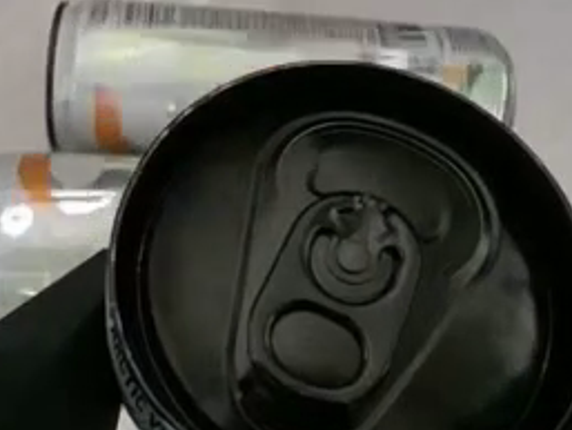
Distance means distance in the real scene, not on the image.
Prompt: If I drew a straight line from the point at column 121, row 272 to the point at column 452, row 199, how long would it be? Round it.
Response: 4 cm

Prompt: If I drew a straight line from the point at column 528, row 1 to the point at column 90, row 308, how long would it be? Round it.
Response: 33 cm

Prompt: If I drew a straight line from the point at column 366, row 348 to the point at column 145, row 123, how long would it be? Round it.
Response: 14 cm

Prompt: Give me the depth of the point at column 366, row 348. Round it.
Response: Roughly 8 cm from the viewpoint.

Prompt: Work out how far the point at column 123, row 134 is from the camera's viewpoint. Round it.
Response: Depth: 21 cm.

